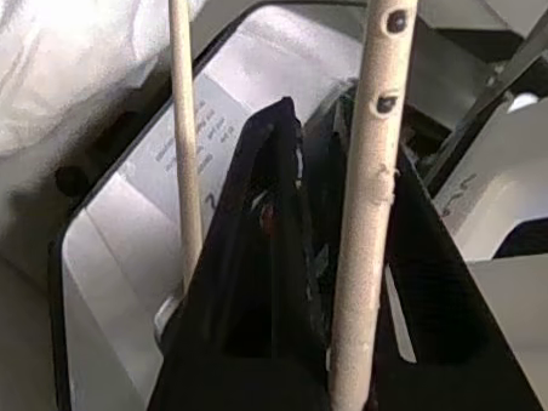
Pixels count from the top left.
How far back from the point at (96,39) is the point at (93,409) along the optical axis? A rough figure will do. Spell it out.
One hundred nineteen millimetres
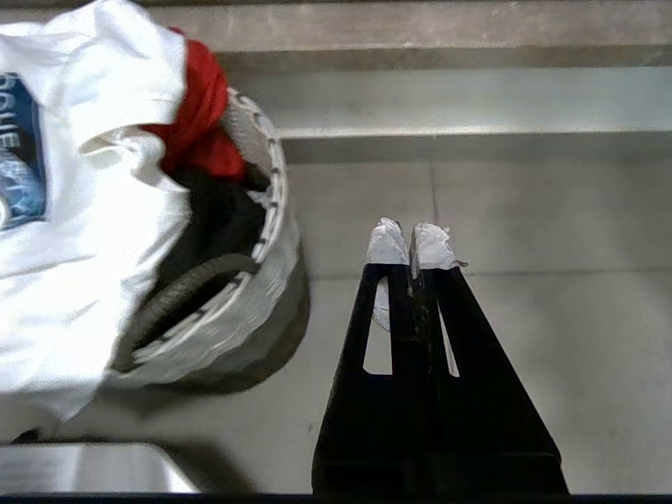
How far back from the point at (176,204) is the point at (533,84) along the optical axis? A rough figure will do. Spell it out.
Two hundred eighty-two millimetres
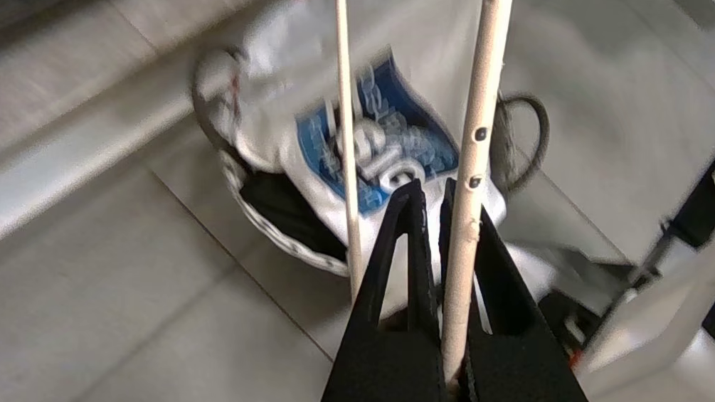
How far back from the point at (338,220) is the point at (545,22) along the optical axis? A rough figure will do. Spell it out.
Six hundred five millimetres
